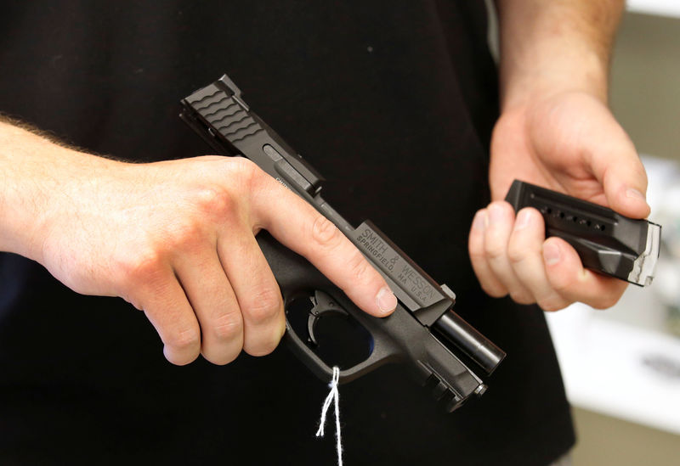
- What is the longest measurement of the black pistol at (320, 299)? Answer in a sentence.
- At its longest, the black pistol at (320, 299) measures roughly 7.6 in.
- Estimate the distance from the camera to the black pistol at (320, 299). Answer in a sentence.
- The black pistol at (320, 299) appears at a camera distance of 17.2 in.
